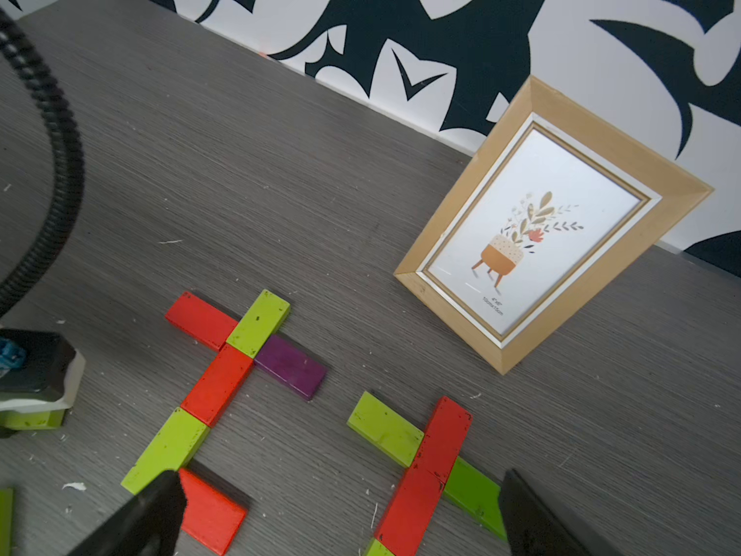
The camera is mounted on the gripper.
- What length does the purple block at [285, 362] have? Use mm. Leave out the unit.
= 59
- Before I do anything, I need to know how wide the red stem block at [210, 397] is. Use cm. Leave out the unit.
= 3.1
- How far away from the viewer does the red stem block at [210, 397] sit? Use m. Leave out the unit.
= 0.269
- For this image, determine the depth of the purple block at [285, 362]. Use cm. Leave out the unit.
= 28.9
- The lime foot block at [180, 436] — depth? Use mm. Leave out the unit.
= 255
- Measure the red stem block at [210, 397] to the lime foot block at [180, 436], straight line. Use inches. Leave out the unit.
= 1.3
